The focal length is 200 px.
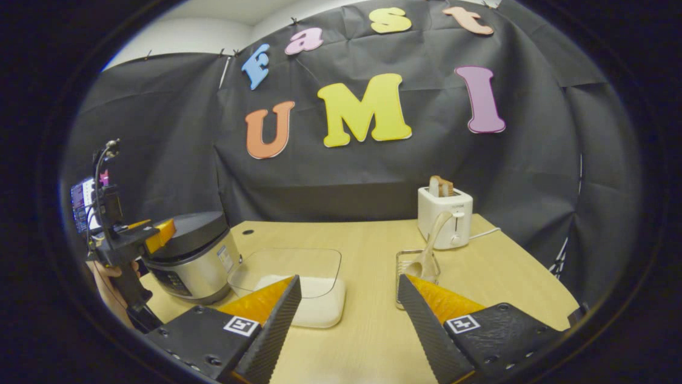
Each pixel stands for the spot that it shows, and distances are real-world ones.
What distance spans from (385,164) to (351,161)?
0.445 feet

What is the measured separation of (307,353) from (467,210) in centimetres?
51.0

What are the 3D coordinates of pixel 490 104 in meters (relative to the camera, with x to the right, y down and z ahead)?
(0.539, -0.381, 0.517)

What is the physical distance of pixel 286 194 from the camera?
2.970ft

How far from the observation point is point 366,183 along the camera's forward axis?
77.3 cm

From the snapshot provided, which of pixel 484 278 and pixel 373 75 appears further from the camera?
pixel 373 75

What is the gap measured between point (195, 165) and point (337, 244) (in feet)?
2.901

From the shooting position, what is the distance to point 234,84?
875mm

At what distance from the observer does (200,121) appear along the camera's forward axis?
32.33 inches

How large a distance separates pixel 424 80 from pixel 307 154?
0.591 metres

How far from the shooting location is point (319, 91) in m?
0.757

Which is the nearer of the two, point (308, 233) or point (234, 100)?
point (308, 233)

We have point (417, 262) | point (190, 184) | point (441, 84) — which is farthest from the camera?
point (190, 184)

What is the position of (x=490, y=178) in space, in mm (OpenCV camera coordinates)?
(554, -70, 598)

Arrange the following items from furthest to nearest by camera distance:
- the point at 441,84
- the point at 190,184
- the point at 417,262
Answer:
the point at 190,184 → the point at 441,84 → the point at 417,262

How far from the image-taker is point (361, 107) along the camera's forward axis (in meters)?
0.719

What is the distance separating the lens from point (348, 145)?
0.767m

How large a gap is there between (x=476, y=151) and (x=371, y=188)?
43.8cm

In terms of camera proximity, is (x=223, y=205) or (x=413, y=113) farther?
(x=223, y=205)

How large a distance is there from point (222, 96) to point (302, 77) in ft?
1.738

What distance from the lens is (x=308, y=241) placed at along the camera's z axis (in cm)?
66.6

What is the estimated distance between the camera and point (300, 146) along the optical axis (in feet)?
2.741

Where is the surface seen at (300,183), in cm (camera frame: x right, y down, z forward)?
(-17.7, -4.5, 86.9)
